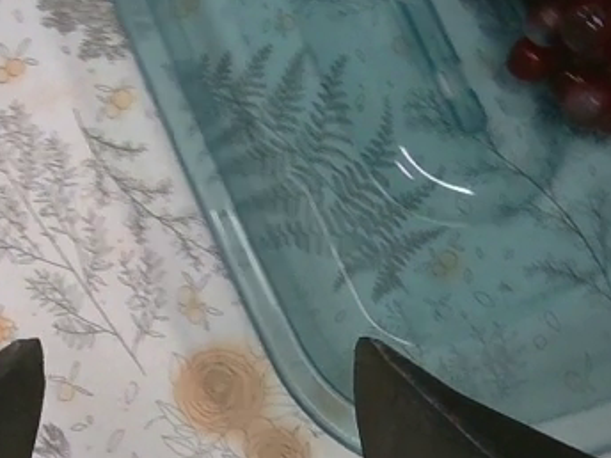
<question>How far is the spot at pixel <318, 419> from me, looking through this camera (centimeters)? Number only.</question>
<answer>33.0</answer>
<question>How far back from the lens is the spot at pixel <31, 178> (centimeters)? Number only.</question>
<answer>34.3</answer>
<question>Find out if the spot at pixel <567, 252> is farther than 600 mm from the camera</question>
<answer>No</answer>
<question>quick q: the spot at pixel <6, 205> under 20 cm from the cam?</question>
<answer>No</answer>
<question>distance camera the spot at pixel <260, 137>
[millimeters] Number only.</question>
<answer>346</answer>
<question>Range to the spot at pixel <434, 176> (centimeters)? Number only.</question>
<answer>34.5</answer>
